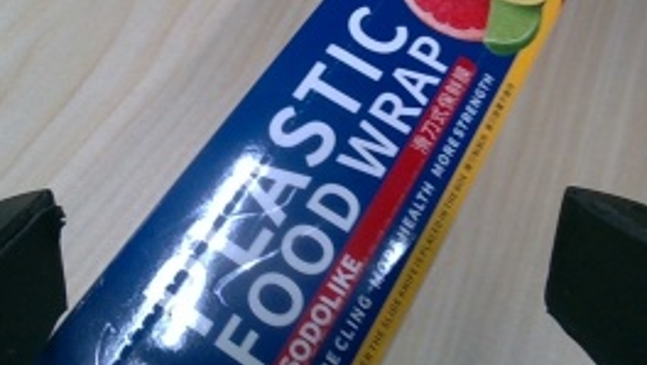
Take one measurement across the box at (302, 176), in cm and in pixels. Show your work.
Real size ≈ 5.0 cm
Endpoints: (224, 127), (433, 260)
Apparent size = √((433 − 224)² + (260 − 127)²) = 248 px
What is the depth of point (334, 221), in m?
0.107
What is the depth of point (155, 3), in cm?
18.5
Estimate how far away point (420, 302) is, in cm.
15.5
